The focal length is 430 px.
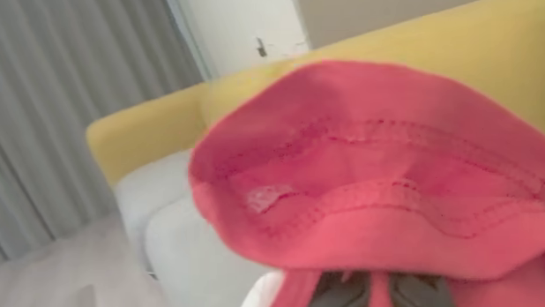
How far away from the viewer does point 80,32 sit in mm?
3475

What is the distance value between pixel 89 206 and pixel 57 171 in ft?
1.064

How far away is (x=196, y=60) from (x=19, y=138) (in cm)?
132.7

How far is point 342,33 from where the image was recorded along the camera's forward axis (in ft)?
5.486

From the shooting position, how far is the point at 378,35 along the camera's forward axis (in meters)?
1.077

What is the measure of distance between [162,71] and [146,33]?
0.961 ft

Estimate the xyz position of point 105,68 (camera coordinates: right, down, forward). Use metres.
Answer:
(-1.179, -0.610, 3.545)

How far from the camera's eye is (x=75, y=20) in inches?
136.31

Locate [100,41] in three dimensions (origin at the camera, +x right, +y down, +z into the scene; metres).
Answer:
(-1.205, -0.794, 3.526)

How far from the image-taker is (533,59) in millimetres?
636

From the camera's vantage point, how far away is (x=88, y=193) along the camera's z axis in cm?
353.8

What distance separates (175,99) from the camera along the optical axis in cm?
283.2

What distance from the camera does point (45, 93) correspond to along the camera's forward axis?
3.415 m

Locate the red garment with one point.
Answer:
(396, 186)

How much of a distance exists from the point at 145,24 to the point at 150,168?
157.8cm
